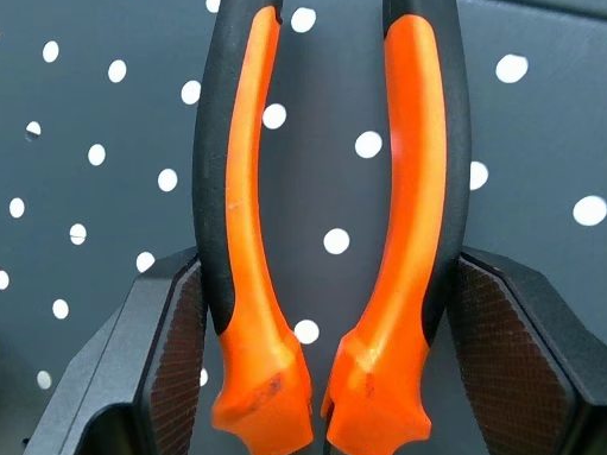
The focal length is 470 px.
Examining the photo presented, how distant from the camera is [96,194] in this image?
0.420ft

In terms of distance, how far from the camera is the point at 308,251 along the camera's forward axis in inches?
4.53

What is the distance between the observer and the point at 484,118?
105mm

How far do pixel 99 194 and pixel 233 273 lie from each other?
6.5 centimetres

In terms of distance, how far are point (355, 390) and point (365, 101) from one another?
0.214 ft

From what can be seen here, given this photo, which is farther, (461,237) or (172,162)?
(172,162)

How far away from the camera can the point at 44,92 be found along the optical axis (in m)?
0.133

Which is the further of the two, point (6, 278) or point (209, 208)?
point (6, 278)

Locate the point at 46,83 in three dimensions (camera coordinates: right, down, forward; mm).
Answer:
(-76, -43, 133)

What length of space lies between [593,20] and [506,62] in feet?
0.060

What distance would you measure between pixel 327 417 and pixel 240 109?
6.3 cm

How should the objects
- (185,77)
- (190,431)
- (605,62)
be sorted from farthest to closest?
1. (185,77)
2. (605,62)
3. (190,431)

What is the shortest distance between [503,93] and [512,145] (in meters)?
0.012

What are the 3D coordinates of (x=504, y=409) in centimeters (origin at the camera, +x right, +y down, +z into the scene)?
(3.1, 2.8, 7.5)

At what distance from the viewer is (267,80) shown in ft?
0.291

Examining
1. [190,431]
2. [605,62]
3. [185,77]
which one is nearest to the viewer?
[190,431]

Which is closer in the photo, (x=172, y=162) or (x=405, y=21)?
(x=405, y=21)

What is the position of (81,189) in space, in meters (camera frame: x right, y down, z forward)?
(-0.064, -0.011, 0.130)

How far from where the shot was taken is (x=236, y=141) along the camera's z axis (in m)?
0.085

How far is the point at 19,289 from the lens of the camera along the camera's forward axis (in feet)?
0.451

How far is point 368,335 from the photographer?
3.35 inches

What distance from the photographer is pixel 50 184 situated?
5.22 inches
